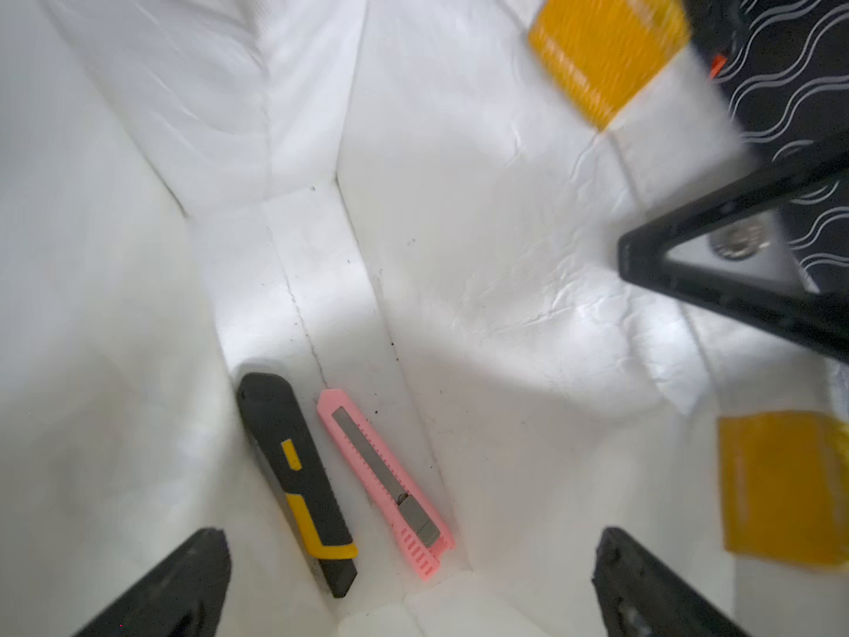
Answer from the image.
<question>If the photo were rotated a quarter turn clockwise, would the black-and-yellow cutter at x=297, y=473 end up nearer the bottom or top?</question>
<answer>top</answer>
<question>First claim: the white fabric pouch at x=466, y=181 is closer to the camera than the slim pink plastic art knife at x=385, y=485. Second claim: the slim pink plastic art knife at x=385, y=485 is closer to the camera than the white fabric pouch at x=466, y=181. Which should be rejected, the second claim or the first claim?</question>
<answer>the second claim</answer>
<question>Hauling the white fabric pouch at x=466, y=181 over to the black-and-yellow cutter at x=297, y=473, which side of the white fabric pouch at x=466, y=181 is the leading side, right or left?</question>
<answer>left</answer>
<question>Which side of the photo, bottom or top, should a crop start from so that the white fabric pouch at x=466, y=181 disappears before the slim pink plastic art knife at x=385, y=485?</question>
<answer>top</answer>
